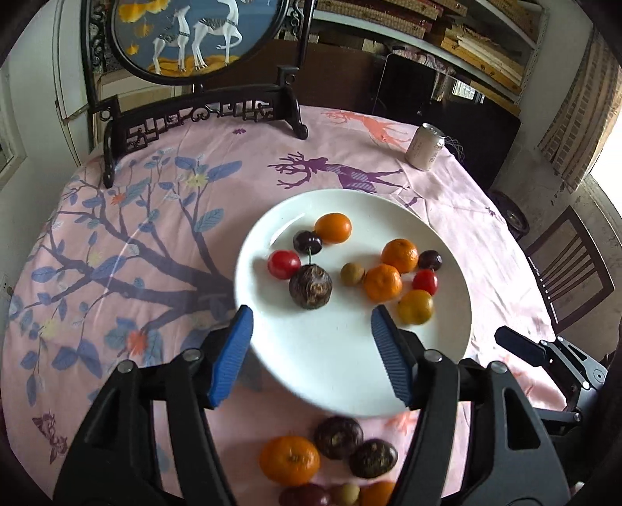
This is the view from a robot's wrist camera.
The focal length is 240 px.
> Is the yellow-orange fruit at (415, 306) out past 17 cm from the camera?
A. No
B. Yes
B.
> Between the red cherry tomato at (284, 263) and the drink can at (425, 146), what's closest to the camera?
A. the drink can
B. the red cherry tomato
B.
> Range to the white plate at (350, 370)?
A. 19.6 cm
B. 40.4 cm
A.
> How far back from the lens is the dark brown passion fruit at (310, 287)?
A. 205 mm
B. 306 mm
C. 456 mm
A.
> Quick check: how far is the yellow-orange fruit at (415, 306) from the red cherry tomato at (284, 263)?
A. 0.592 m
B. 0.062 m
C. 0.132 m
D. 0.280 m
C.
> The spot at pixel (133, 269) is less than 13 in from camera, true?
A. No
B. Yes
B.
